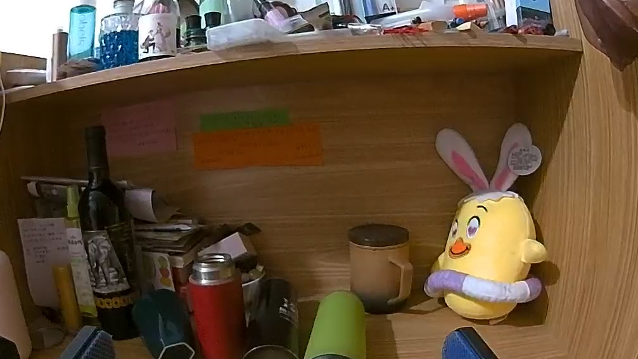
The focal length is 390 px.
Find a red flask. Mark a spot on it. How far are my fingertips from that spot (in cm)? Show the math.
Where the fingertips would meet: pixel (280, 329), depth ≈ 12.9 cm
Red flask: pixel (216, 306), depth ≈ 42.7 cm
Forward = object depth - fingertip depth = 42.7 - 12.9 = 29.8 cm
Right of the fingertips ≈ -6.9 cm
Down from the fingertips ≈ 5.7 cm
Distance = √(forward² + right² + down²) = √(29.8² + (-6.9)² + 5.7²) = 31.1 cm
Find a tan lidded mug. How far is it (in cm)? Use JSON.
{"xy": [379, 267], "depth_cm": 52.6}
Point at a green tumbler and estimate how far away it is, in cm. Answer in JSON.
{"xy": [336, 348], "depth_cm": 35.7}
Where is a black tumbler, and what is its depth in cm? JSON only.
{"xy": [273, 335], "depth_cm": 40.0}
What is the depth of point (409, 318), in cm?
52.9
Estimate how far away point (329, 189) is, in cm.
61.1
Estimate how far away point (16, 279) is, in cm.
51.5
